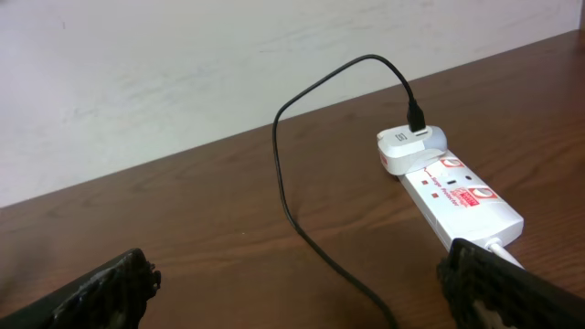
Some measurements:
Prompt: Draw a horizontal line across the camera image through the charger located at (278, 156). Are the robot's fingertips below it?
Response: Yes

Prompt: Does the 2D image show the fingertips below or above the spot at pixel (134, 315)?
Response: Above

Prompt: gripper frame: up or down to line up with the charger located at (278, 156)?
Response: Down

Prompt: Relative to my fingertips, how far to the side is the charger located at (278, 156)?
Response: 2.1 cm left

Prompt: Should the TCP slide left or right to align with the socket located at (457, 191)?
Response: Right

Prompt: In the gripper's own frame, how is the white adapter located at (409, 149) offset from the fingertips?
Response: 12.6 cm right; 4.7 cm down; 22.4 cm forward

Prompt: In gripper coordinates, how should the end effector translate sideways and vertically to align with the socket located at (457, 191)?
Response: 16.0 cm right; 7.1 cm down

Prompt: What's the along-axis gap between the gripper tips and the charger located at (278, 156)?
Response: Approx. 37.4 cm

